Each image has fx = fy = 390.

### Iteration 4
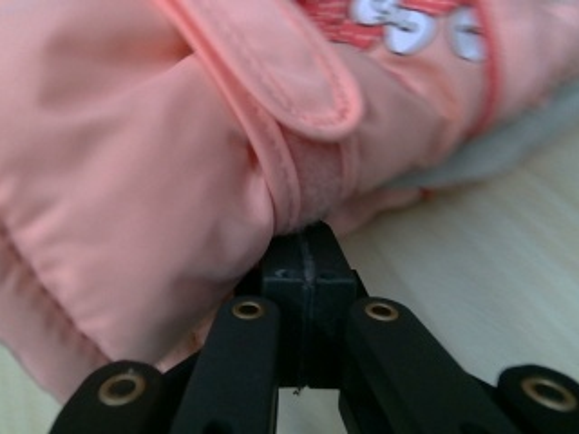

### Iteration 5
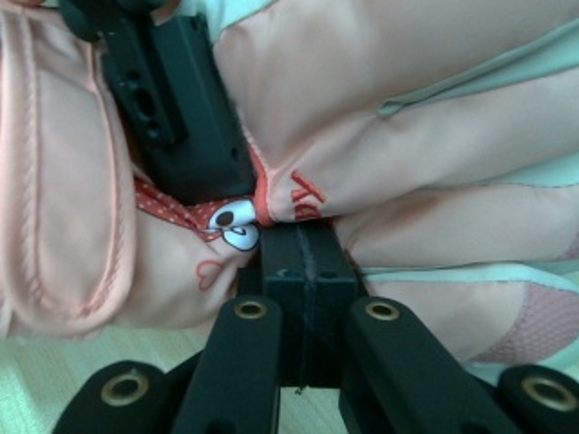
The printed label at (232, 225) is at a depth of 0.086m.
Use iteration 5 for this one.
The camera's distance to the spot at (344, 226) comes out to 0.096m.
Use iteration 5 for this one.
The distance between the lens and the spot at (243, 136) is 0.085m.
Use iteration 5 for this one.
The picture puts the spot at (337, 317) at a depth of 0.077m.
